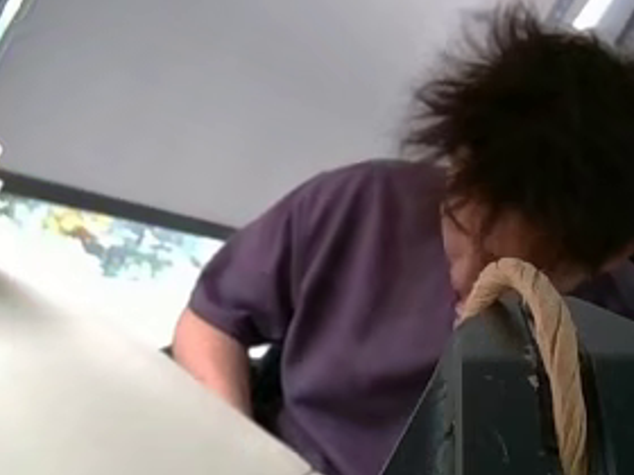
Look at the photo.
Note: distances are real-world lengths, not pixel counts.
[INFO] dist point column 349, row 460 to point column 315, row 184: 304 mm
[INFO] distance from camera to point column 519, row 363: 73 mm
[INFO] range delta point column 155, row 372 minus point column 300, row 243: -274 mm
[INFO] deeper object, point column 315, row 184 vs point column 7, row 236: point column 315, row 184
